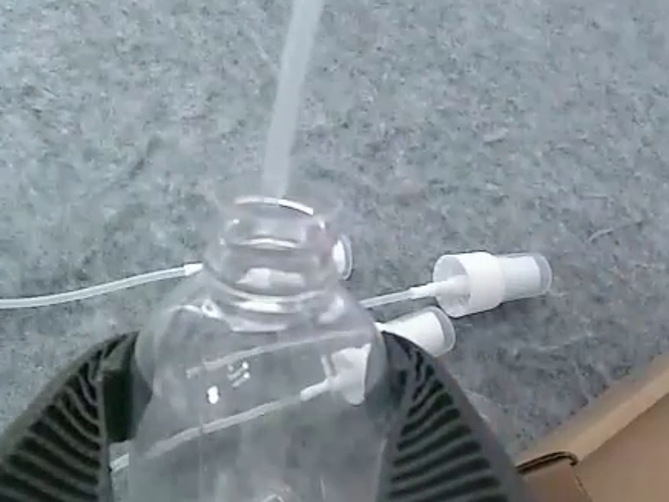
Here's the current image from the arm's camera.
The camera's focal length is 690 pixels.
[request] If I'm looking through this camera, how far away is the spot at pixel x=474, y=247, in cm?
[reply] I'd estimate 31.3 centimetres.
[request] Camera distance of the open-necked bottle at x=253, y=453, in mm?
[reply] Depth: 124 millimetres.
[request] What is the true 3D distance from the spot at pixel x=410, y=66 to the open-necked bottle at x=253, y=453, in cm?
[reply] About 26.8 centimetres.
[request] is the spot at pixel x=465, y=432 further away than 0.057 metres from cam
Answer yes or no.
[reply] Yes.
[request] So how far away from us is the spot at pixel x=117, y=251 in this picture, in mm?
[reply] Approximately 255 millimetres.
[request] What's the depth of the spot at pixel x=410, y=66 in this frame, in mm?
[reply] Estimated at 352 millimetres.
